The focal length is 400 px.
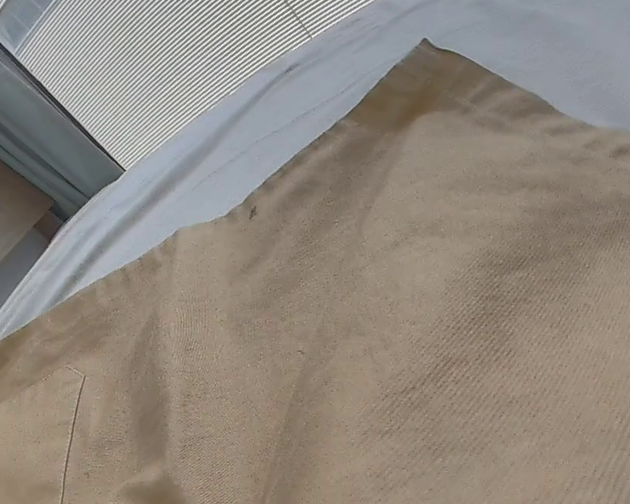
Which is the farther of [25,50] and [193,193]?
[25,50]

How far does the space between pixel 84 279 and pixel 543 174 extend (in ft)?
1.508

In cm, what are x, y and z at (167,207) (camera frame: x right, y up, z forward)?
(-16.1, 5.3, 42.2)

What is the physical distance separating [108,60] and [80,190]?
40.4 centimetres

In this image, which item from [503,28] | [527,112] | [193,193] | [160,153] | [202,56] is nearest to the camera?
[527,112]

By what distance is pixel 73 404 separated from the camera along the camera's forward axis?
0.596 feet

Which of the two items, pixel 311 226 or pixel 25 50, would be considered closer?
pixel 311 226

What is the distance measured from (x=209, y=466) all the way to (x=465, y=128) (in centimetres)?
17.7

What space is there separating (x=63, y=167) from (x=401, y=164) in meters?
1.213

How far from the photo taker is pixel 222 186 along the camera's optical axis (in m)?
0.353

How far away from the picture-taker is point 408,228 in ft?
0.482

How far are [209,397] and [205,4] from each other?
1110mm

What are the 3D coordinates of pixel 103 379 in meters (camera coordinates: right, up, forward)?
(-0.114, -0.066, 0.187)

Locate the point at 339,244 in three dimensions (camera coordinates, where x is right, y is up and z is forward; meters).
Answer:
(0.010, 0.003, 0.168)

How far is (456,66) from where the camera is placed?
20.6 cm

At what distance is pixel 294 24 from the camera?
1.000 m

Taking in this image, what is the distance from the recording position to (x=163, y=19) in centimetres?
96.9

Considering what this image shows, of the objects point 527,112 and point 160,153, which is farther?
point 160,153

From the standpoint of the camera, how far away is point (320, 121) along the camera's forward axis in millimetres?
329

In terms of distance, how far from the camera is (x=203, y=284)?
0.190 m

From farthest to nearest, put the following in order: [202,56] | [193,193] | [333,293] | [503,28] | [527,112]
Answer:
[202,56] > [193,193] > [503,28] > [527,112] > [333,293]

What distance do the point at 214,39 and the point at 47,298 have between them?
2.722 ft

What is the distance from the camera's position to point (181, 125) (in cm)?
113.1
